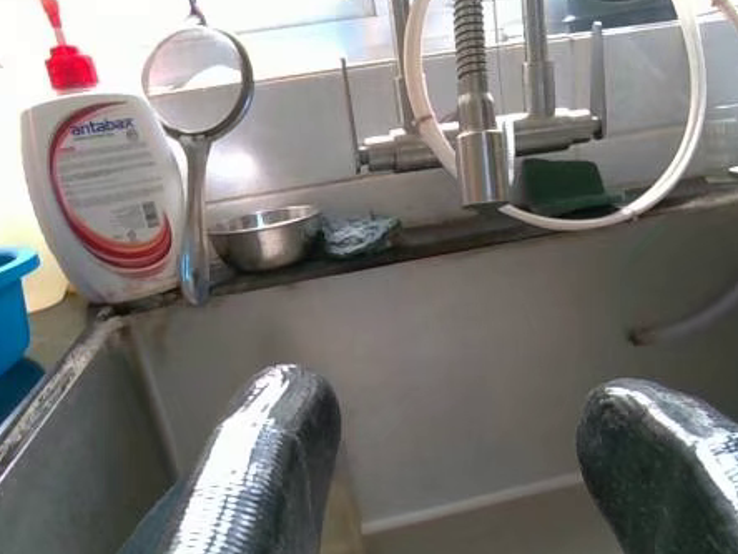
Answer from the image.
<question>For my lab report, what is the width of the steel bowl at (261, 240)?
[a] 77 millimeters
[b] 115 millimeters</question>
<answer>a</answer>
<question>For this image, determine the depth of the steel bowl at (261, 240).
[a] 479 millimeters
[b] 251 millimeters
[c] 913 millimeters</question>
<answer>a</answer>
